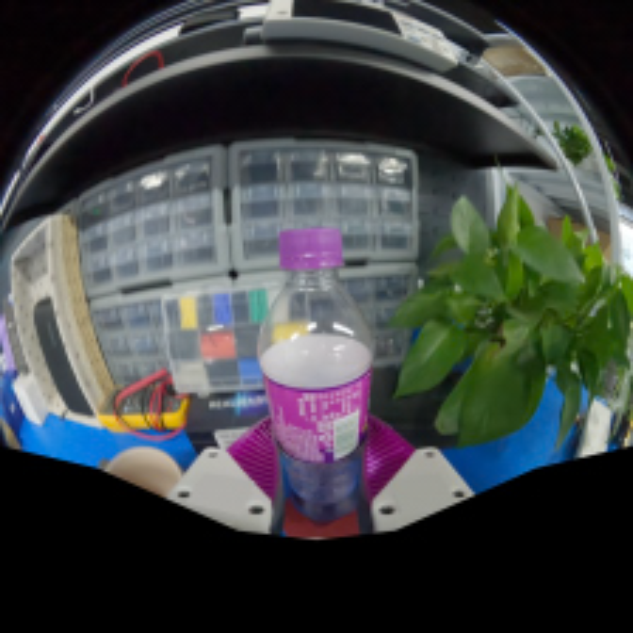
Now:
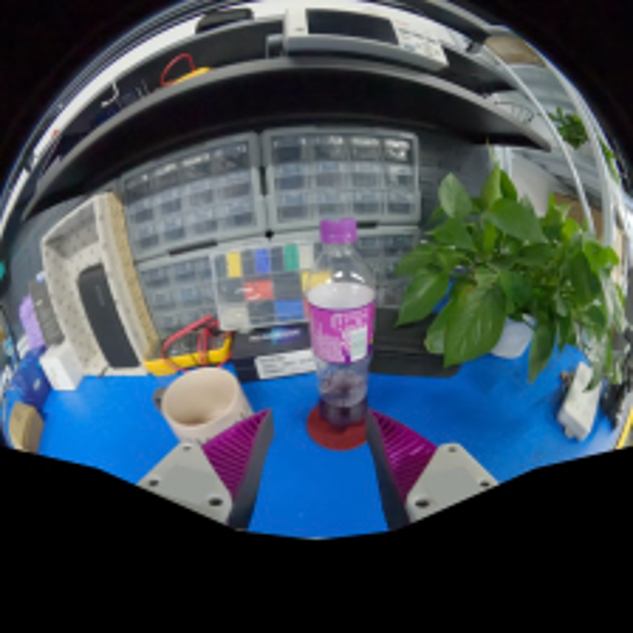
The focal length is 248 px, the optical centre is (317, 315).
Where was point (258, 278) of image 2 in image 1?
[216, 331]
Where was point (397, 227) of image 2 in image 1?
[390, 265]
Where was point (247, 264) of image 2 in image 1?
[203, 312]
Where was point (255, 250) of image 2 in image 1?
[214, 294]
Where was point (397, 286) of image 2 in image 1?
[388, 337]
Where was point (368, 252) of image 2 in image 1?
[356, 297]
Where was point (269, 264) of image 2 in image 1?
[231, 313]
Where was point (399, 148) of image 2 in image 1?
[395, 168]
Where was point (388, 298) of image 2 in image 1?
[379, 351]
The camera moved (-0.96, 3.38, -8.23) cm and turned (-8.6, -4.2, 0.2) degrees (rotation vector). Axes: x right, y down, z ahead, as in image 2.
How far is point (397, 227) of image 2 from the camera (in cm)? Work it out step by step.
Match in image 1: (390, 265)
Lens distortion: too large to triangulate
Depth by eye: about 41.8 cm
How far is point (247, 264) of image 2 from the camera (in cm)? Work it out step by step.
Match in image 1: (203, 312)
Lens distortion: too large to triangulate
Depth by eye: about 37.4 cm
